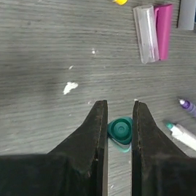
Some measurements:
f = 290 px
The z-distance from the camera to the small green cap @ (120, 132) is 122 millimeters.
The vector from the small green cap @ (120, 132) to the surface at (151, 84) has a length of 113 millimeters.
The scene depth at the surface at (151, 84) is 227 millimeters.
The distance from the camera to the surface at (177, 124) is 265 millimeters.
